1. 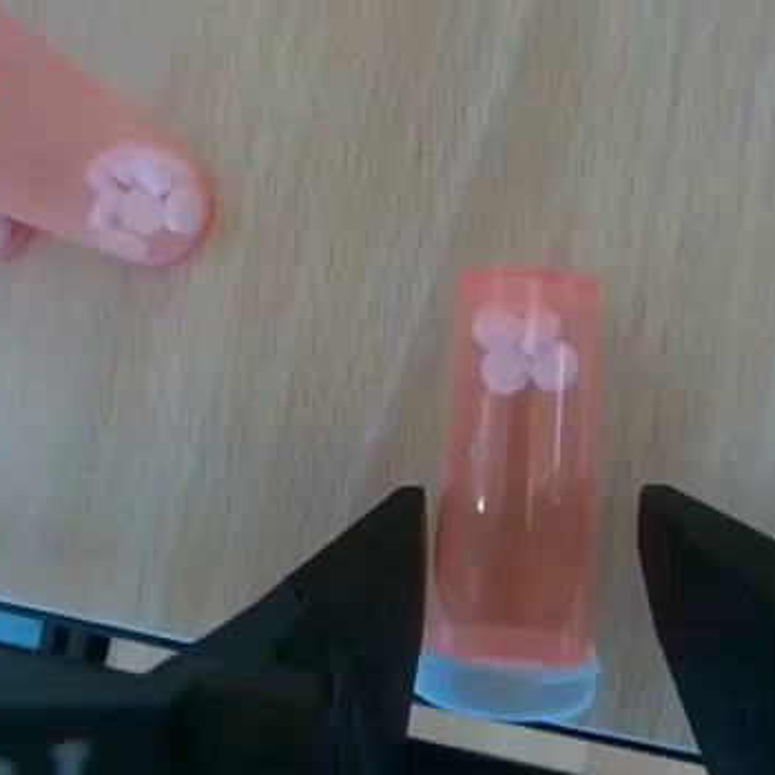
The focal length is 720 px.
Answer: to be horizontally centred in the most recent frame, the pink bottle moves left.
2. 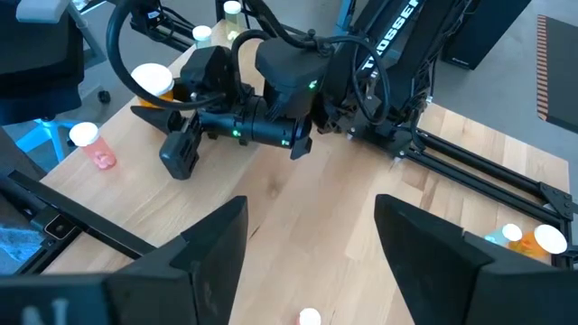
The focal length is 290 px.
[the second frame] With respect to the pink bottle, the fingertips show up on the right side of the frame.
